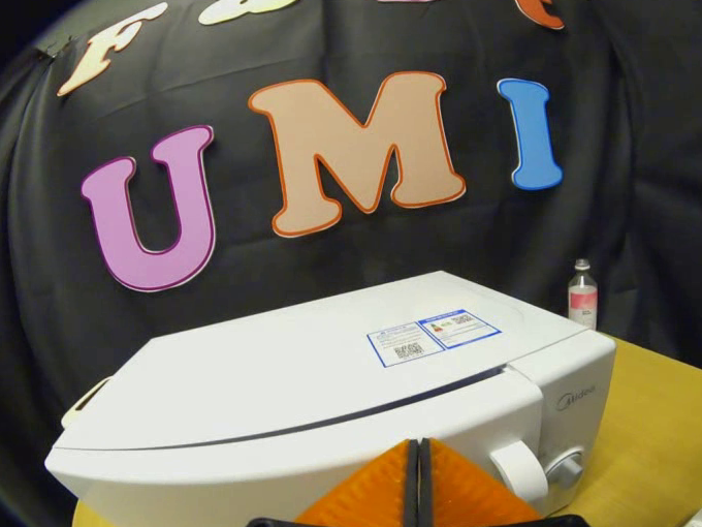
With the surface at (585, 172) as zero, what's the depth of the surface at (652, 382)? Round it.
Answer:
-0.27 m
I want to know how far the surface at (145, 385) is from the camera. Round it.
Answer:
0.20 m
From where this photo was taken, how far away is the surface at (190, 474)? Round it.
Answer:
0.11 m
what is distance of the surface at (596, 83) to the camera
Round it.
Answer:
0.53 m
